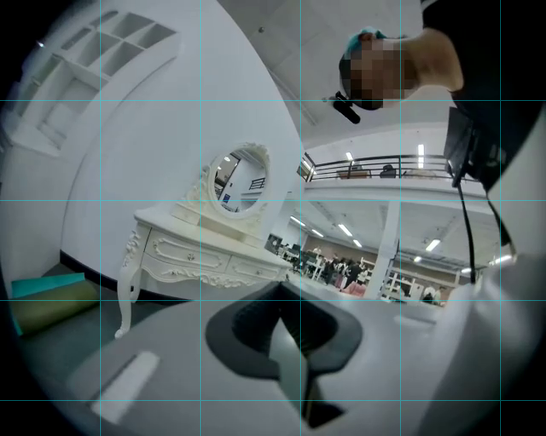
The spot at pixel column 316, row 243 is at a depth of 6.6 m.
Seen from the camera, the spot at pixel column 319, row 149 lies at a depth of 4.9 m.
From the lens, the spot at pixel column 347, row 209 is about 3.6 m away.
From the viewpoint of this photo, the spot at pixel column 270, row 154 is 1.2 m away.
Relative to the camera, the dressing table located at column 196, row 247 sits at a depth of 0.5 m.
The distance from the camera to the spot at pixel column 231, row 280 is 0.7 m.
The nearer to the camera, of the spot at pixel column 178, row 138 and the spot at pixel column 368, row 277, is the spot at pixel column 178, row 138.
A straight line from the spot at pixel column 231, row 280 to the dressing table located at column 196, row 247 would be 0.3 m long.
